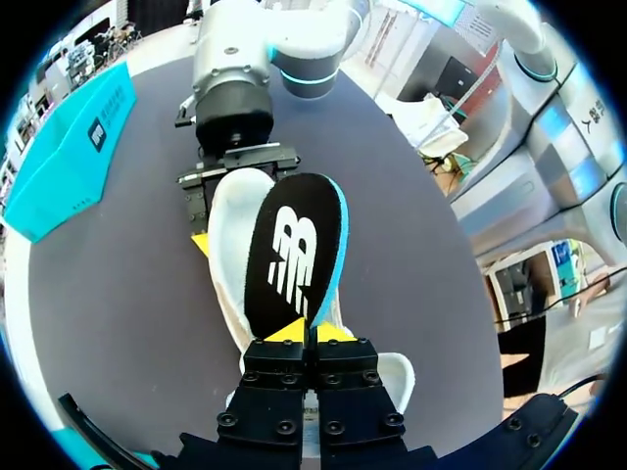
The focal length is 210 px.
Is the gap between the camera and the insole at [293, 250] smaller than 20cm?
Yes
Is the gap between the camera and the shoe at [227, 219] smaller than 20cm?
Yes
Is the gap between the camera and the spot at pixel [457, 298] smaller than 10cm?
No
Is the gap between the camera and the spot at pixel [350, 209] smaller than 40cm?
Yes
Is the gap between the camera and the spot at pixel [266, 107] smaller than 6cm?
No
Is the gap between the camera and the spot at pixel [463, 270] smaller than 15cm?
No
